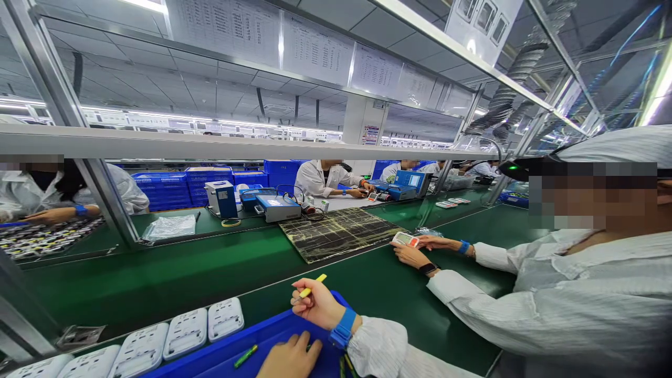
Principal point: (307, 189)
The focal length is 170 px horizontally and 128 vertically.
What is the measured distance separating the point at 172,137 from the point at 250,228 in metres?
0.66

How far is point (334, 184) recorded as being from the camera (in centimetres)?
143.7

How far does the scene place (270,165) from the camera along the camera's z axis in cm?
288.2

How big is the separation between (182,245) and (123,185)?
55.7 cm

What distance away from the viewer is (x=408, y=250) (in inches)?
22.70

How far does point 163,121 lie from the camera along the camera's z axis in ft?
11.22

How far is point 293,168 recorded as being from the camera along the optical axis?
311.2 centimetres

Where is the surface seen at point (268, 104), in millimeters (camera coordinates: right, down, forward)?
(-1197, -3452, 5040)

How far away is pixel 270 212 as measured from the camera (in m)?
0.79

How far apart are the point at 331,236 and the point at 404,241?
0.940 ft

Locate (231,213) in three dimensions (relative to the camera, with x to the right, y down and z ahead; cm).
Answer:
(-41.4, 16.9, 90.0)

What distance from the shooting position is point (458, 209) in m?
1.35

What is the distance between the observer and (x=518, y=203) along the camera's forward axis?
5.406 ft

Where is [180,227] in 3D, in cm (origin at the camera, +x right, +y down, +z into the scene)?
(-58.2, 22.8, 75.4)

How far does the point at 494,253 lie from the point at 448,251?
0.424ft

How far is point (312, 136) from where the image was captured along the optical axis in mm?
4427

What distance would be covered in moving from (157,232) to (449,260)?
1196 millimetres
